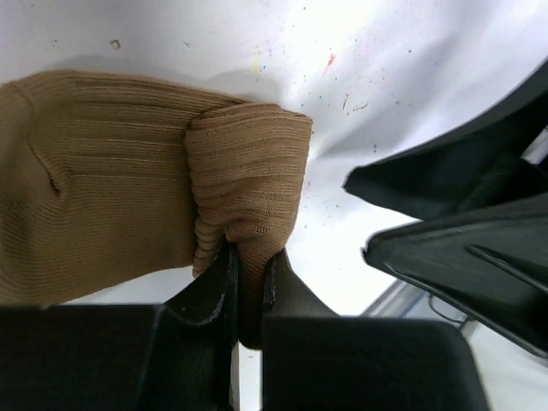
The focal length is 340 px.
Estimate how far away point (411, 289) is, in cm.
37.6
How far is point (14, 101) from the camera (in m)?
0.09
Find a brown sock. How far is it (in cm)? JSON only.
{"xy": [99, 211], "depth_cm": 11.9}
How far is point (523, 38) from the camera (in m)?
0.31
